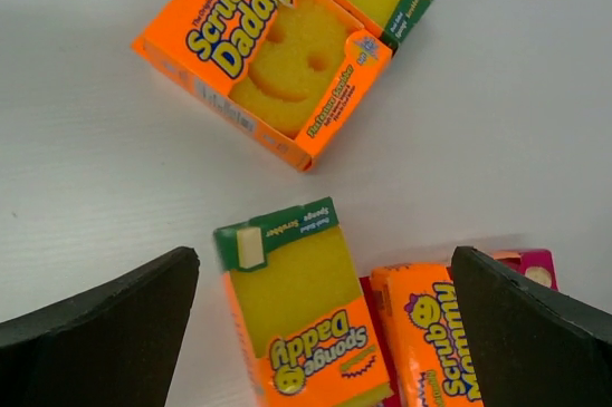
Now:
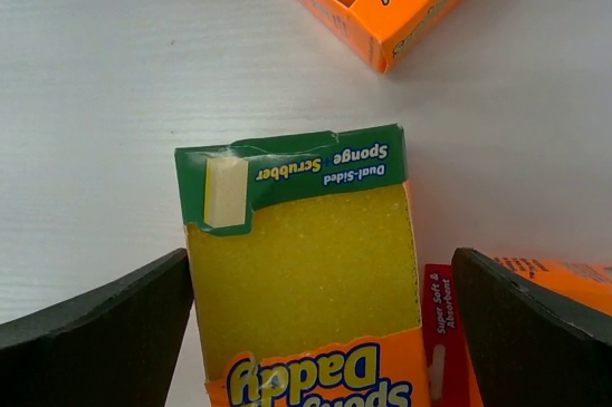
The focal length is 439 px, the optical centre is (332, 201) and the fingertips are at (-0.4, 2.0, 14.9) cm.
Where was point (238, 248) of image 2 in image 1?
[260, 276]
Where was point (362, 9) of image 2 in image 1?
[301, 141]
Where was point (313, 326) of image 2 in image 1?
[309, 309]
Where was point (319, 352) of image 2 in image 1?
[316, 323]
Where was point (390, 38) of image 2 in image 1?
[316, 154]
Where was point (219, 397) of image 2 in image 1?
[265, 367]
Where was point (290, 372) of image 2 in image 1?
[303, 339]
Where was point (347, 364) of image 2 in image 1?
[332, 324]
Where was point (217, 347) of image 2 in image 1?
[258, 337]
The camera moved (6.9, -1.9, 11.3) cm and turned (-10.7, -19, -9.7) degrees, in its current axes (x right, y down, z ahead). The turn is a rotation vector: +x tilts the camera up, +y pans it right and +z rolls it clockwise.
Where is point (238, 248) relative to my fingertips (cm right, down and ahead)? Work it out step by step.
In image 1: (260, 276)
Lens distortion: small
Without the rotation = (260, 276) rotated by (10.7, 19, 9.7) degrees = (402, 192)
Shift in x = 402 − 238 = 164 px
Pixels from centre = 402 − 332 = 70 px
Depth = (focal length × move right − pixels from centre × move ahead) ÷ shift = (439 × 6.9 − 70 × 11.3) ÷ 164 = (3029.1 − 791) ÷ 164 = 2238.1 ÷ 164 = 13.6 cm
Right of the camera = (x − centre x) × depth ÷ focal length = (238 − 332) × 13.6 ÷ 439 = -2.9 cm
Down from the camera = (y − centre y) × depth ÷ focal length = (248 − 201) × 13.6 ÷ 439 = 1.5 cm
Offset = (right, down, depth) − fingertips = (-2.9, 1.5, 13.6) − (-0.4, 2.0, 14.9) = (-2.5, -0.5, -1.3) cm
Is that point where the fingertips would close? maybe
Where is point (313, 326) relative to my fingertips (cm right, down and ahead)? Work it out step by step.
In image 1: (309, 309)
Lens distortion: small
Without the rotation = (309, 309) rotated by (10.7, 19, 9.7) degrees = (445, 234)
Shift in x = 445 − 313 = 132 px
Pixels from centre = 445 − 332 = 113 px
Depth = (focal length × move right − pixels from centre × move ahead) ÷ shift = (439 × 6.9 − 113 × 11.3) ÷ 132 = (3029.1 − 1276.9) ÷ 132 = 1752.2 ÷ 132 = 13.3 cm
Right of the camera = (x − centre x) × depth ÷ focal length = (313 − 332) × 13.3 ÷ 439 = -0.6 cm
Down from the camera = (y − centre y) × depth ÷ focal length = (326 − 201) × 13.3 ÷ 439 = 3.8 cm
Offset = (right, down, depth) − fingertips = (-0.6, 3.8, 13.3) − (-0.4, 2.0, 14.9) = (-0.2, 1.8, -1.6) cm
Is that point where the fingertips would close? yes
